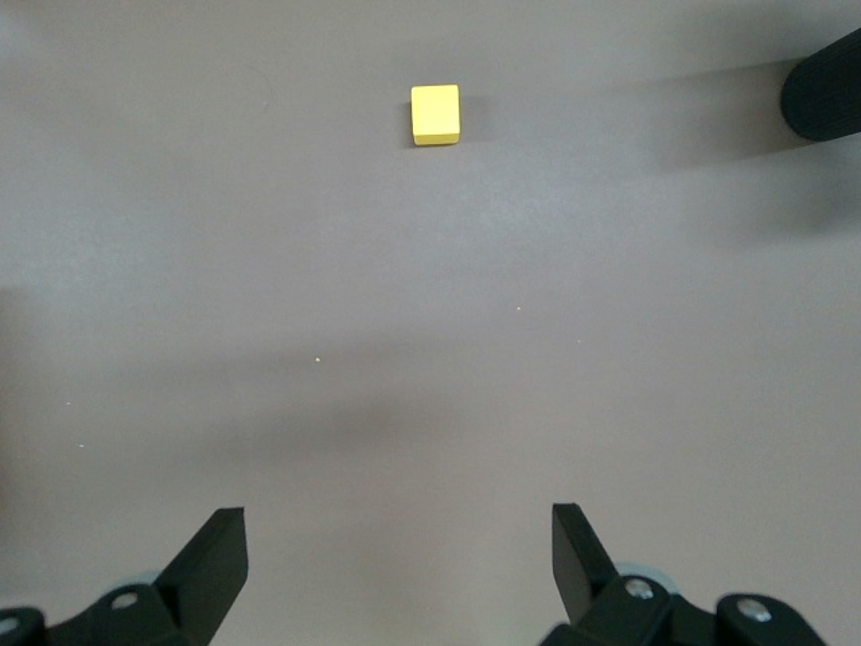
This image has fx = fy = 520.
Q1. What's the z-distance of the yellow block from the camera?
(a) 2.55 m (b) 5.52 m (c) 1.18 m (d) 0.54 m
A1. d

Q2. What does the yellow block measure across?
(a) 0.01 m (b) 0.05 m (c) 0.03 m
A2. b

